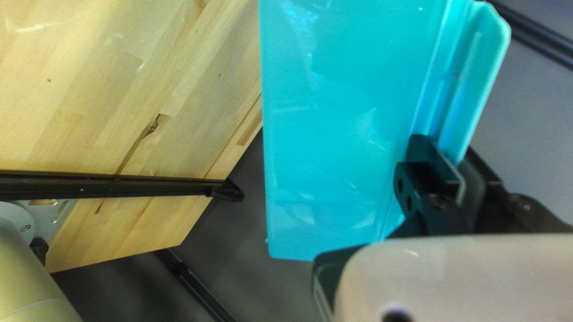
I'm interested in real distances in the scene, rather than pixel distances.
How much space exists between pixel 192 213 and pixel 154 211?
10.6 cm

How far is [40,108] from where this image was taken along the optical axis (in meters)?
0.32

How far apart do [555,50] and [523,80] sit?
0.243 ft

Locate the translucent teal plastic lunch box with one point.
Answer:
(342, 113)

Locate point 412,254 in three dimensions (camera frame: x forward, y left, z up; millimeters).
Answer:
(85, -30, -23)

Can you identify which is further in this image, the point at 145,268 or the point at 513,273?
the point at 145,268

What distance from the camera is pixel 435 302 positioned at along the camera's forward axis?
0.07m

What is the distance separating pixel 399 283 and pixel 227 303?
0.82 metres

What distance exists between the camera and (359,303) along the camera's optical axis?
0.08 m

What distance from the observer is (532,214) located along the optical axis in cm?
11.0

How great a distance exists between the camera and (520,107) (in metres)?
0.68

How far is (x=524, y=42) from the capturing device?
0.67 metres

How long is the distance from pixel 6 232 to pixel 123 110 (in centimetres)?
15.3

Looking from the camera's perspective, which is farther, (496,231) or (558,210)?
(558,210)

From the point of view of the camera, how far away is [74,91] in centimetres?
32.9

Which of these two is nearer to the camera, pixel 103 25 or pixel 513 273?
pixel 513 273

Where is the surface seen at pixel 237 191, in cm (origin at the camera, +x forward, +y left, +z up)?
(65.9, 8.9, -5.6)

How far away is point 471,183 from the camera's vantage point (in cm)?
12.9
